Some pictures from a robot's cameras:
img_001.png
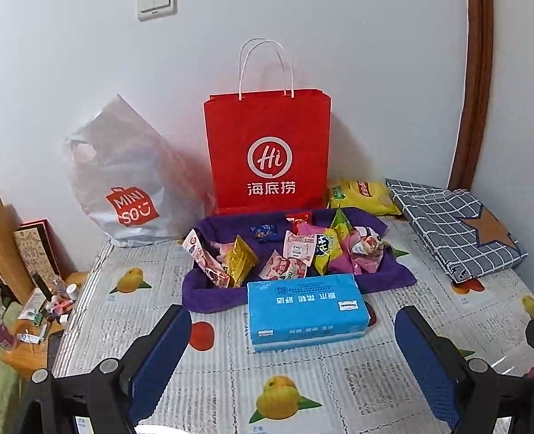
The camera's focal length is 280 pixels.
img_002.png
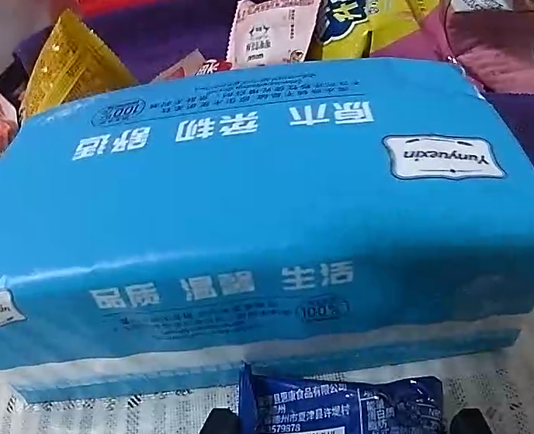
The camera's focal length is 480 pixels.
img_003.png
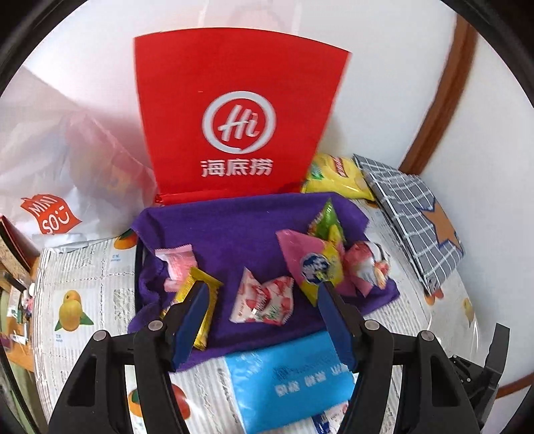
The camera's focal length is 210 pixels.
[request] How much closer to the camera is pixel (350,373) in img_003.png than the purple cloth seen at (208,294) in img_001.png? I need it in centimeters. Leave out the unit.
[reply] 23.8
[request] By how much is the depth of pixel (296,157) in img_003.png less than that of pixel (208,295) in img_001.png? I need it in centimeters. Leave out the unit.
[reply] 12.4
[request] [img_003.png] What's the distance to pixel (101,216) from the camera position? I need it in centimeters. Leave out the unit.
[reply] 21.0
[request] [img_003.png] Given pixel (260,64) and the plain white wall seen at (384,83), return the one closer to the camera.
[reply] pixel (260,64)
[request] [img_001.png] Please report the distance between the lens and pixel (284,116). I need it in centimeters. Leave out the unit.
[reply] 47.4
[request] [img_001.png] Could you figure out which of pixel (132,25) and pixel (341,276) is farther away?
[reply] pixel (132,25)
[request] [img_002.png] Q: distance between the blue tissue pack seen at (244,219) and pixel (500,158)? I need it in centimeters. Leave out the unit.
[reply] 6.2
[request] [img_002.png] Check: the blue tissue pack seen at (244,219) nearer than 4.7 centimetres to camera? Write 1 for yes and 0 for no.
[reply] 0
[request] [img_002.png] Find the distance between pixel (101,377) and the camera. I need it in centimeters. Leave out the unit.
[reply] 12.1
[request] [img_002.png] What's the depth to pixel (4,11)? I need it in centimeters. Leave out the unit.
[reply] 31.4
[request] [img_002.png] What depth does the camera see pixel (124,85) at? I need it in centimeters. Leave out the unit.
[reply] 24.5
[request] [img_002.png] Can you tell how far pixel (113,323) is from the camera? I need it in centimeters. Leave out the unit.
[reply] 10.4
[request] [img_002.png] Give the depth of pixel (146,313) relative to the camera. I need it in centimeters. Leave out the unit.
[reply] 10.1
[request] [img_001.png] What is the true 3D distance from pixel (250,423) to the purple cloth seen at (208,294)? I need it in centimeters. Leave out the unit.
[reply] 19.9
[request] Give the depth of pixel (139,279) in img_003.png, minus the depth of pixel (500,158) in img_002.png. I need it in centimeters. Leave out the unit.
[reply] 10.6
